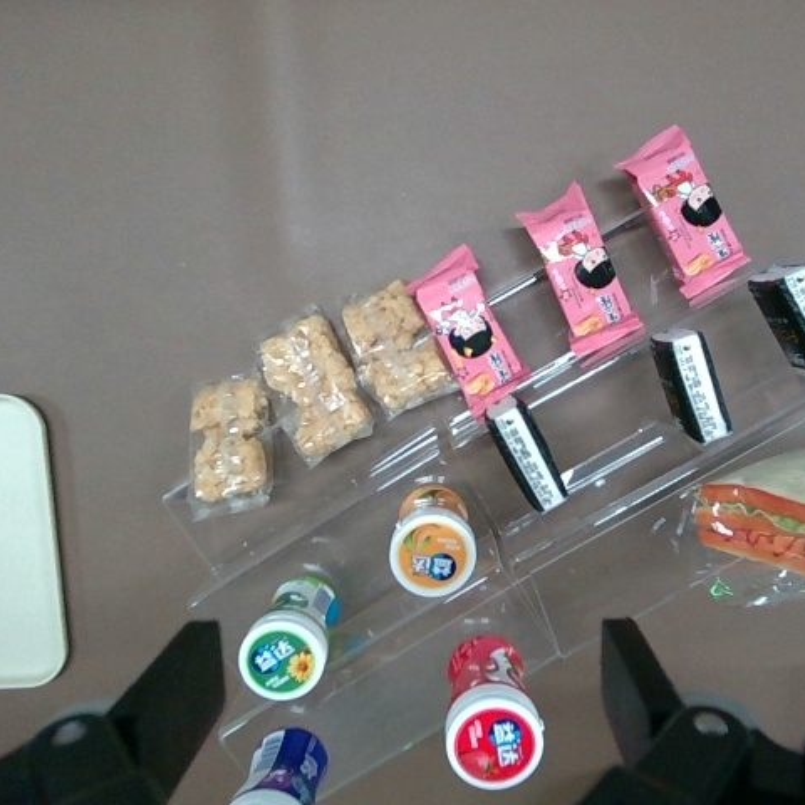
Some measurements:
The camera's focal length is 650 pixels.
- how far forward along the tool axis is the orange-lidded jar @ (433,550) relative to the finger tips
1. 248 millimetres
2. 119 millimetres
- 1
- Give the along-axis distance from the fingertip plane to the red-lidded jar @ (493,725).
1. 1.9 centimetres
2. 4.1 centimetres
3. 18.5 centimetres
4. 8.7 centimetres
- 3
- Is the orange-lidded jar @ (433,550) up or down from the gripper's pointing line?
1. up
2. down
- 2
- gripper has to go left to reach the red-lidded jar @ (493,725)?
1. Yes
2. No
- 2
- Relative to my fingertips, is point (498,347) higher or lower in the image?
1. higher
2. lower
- 1
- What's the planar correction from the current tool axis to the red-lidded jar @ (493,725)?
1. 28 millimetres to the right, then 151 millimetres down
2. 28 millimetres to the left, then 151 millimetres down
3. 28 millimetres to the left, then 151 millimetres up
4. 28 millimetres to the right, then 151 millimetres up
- 1
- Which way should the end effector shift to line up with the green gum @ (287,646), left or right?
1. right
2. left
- 2
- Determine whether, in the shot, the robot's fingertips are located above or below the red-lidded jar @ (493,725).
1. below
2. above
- 2
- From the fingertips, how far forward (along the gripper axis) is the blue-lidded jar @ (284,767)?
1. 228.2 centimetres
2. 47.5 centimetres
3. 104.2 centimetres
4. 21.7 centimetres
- 4
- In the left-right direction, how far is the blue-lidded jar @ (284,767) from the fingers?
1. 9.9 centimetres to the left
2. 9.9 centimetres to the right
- 1
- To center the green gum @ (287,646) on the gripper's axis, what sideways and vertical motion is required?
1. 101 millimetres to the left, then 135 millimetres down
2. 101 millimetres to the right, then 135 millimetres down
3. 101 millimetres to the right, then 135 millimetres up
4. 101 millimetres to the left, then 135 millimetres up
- 1
